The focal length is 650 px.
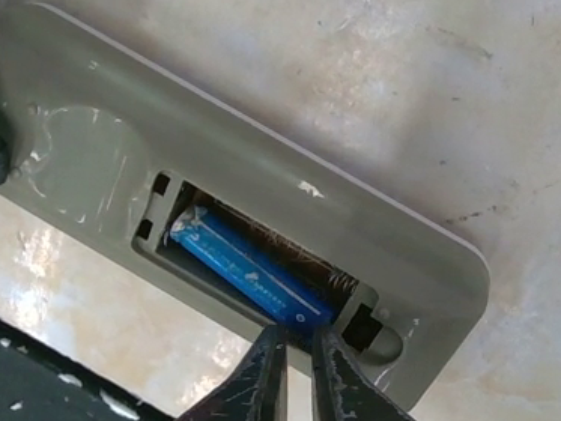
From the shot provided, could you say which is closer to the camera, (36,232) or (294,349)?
(294,349)

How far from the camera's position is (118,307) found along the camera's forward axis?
0.631 feet

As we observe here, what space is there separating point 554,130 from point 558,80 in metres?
0.011

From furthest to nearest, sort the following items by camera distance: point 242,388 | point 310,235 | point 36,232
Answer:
point 36,232, point 310,235, point 242,388

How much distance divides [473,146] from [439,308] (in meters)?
0.037

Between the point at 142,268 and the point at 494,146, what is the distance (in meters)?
0.087

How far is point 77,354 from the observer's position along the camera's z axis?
204 mm

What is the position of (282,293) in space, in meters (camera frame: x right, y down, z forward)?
(0.001, 0.019, 0.148)

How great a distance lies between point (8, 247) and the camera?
19.7cm

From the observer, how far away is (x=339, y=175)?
146mm

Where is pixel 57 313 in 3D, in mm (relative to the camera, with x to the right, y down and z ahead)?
(-67, 32, 200)

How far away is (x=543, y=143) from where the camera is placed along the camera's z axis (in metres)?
0.140

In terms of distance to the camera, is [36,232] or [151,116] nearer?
[151,116]

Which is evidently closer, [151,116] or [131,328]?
[151,116]

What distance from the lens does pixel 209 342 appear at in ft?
0.613

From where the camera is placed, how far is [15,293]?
202mm

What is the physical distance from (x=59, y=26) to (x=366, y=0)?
6.8 cm

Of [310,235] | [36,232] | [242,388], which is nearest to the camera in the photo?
[242,388]

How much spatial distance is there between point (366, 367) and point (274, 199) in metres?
0.044

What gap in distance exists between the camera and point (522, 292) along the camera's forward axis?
0.503 ft

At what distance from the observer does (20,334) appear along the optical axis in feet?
0.684

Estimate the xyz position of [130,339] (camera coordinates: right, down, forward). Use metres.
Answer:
(-0.045, 0.039, 0.195)

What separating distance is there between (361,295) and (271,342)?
2.7cm
